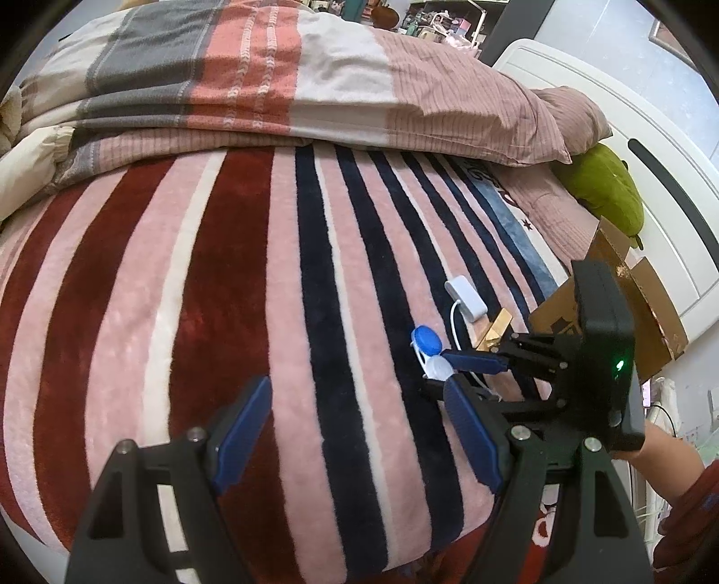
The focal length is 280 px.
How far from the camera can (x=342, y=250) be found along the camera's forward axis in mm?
284

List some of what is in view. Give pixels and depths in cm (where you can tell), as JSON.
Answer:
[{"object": "pink pillow", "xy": [494, 99], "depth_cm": 39.7}, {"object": "case", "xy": [427, 342], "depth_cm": 23.1}, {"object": "green plush", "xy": [602, 189]}, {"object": "white headboard", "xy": [652, 148]}, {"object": "cardboard box", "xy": [629, 288]}, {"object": "folded quilt", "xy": [270, 81], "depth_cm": 29.4}]

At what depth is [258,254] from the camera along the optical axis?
0.808ft

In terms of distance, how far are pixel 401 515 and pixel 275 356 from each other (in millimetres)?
154

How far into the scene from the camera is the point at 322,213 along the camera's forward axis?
0.31 metres

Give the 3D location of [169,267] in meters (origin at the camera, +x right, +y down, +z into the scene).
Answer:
(-0.171, -0.034, 0.206)

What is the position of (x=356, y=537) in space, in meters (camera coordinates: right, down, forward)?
(-0.001, 0.161, 0.140)

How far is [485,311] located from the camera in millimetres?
289

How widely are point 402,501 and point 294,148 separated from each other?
0.48m

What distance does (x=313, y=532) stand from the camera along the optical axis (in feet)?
0.44

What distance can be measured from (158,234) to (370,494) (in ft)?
0.98

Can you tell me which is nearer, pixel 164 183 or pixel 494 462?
pixel 494 462

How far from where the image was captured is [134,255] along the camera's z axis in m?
0.20

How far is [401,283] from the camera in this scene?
0.931 ft

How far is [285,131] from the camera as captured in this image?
1.131 ft

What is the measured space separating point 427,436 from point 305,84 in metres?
0.47

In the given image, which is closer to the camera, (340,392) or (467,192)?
(340,392)

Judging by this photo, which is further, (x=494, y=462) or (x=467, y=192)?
(x=467, y=192)
